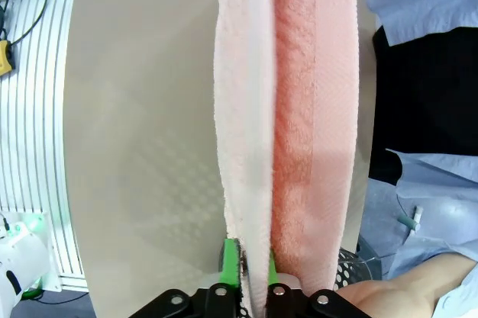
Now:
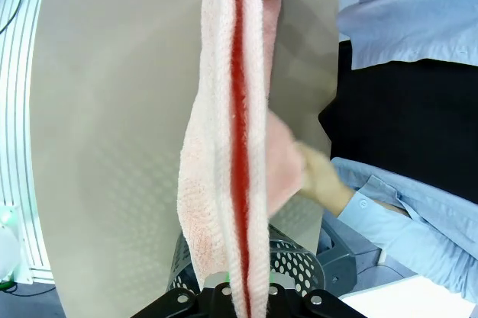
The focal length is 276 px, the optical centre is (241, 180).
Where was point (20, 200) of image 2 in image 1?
[49, 207]
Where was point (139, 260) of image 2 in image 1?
[180, 268]
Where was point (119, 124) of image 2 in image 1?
[162, 131]
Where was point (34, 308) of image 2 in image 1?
[55, 312]
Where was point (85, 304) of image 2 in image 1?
[121, 313]
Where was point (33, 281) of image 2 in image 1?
[62, 288]
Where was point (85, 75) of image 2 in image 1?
[125, 79]
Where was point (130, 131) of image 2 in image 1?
[175, 138]
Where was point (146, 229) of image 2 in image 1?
[189, 237]
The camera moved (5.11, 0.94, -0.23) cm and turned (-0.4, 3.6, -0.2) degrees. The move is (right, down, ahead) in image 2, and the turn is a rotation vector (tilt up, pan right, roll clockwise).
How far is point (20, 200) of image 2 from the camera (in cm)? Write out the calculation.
Match in image 1: (49, 207)
Lens distortion: too large to triangulate
Depth ≈ 54.5 cm
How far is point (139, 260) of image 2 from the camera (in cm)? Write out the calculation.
Match in image 1: (180, 268)
Lens distortion: too large to triangulate
Depth ≈ 50.8 cm
